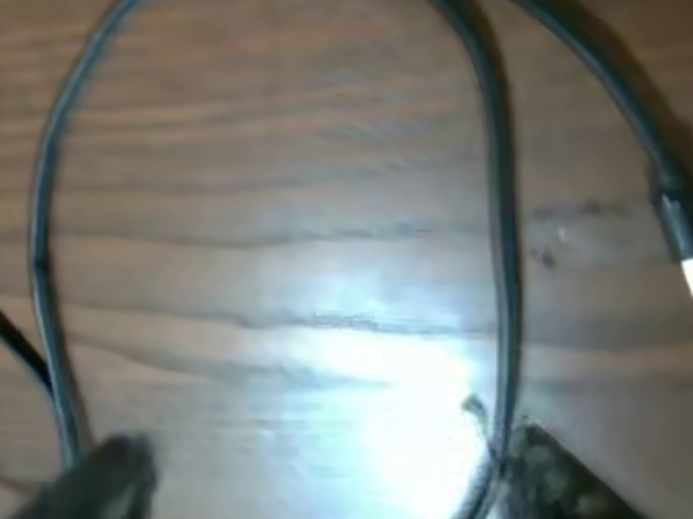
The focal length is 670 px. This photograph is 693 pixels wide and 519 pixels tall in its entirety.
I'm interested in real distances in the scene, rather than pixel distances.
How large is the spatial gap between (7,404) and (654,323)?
0.216m

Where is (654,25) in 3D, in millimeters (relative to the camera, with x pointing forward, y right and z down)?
(148, 67, -51)

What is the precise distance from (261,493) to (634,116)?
162mm

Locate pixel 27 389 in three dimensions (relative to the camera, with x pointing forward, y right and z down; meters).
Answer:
(0.235, -0.114, 0.047)

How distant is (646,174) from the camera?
16.0cm

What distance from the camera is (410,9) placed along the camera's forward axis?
15.9 centimetres

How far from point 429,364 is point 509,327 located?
0.083ft

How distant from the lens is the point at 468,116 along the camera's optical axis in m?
0.165

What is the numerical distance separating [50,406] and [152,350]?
0.053m

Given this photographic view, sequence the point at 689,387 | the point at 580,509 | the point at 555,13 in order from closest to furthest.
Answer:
the point at 580,509 → the point at 555,13 → the point at 689,387

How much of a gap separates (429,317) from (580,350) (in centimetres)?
4.0

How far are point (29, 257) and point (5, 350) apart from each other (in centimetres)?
4.1

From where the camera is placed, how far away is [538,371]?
0.606 feet

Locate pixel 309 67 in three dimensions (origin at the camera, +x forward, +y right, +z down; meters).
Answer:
(0.169, -0.010, -0.049)

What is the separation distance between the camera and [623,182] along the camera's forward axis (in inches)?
6.37

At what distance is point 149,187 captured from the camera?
192mm

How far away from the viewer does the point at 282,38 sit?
0.551 feet

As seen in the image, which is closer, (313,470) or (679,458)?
(679,458)

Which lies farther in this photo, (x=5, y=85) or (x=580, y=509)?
(x=5, y=85)

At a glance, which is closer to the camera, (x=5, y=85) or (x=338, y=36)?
(x=338, y=36)

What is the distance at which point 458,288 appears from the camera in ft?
0.595

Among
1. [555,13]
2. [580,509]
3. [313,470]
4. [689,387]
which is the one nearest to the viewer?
[580,509]

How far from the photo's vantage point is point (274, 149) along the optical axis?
0.589ft
